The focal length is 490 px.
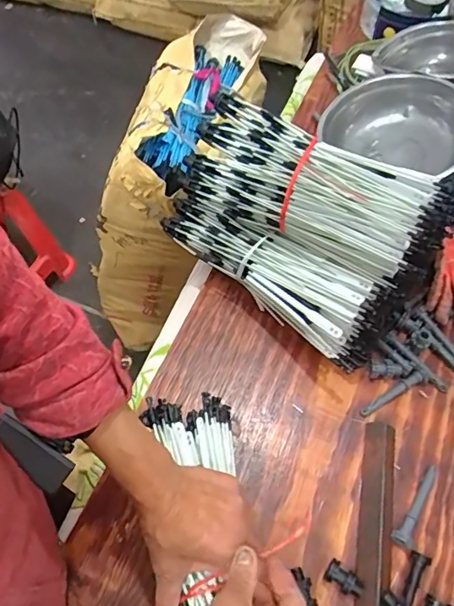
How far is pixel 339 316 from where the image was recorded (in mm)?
581

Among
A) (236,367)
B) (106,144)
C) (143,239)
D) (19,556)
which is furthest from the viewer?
(106,144)

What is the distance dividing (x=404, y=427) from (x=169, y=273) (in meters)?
0.668

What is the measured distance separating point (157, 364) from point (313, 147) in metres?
0.342

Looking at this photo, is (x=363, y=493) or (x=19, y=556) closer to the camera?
(x=19, y=556)

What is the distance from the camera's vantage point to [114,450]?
394mm

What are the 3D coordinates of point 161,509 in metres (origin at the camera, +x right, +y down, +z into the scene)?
(-0.055, 0.171, 0.412)

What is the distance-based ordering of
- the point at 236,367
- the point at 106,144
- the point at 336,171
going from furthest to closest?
the point at 106,144 > the point at 236,367 > the point at 336,171

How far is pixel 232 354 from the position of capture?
0.648 m

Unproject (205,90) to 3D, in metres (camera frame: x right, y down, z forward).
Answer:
(-0.042, -0.425, 0.952)

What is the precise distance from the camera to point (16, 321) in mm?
329

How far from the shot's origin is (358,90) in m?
0.824

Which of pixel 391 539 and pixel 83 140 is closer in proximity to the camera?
pixel 391 539

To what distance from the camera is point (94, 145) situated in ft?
6.170

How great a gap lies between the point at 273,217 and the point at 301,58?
1.994 meters

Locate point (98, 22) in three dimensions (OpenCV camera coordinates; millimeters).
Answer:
(-678, -1478, 2475)

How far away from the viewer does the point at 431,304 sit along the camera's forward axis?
0.675 meters

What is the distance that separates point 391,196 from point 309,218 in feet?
0.308

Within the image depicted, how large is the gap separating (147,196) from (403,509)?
1.968 ft

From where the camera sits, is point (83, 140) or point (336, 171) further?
point (83, 140)

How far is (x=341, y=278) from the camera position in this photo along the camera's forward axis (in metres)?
0.588

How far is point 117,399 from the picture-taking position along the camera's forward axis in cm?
39.1

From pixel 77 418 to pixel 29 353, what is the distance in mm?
61
